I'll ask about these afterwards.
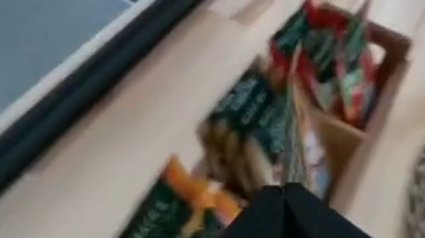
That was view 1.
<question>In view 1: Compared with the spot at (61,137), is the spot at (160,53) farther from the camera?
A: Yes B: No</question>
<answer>A</answer>
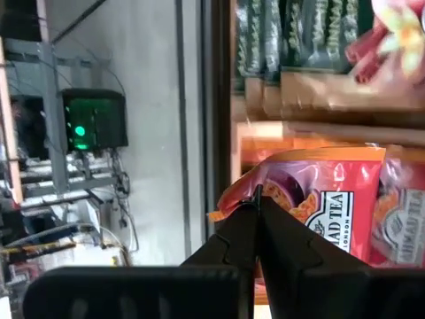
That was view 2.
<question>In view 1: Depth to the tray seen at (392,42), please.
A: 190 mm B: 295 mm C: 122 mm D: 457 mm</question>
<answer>B</answer>
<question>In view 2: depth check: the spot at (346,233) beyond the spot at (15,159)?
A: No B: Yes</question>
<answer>A</answer>
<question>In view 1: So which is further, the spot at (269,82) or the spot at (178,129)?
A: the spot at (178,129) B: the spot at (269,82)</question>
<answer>A</answer>
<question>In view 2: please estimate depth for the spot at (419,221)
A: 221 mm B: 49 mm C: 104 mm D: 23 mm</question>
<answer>C</answer>
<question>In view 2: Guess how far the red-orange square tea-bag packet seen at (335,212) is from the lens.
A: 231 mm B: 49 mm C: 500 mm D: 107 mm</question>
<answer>D</answer>
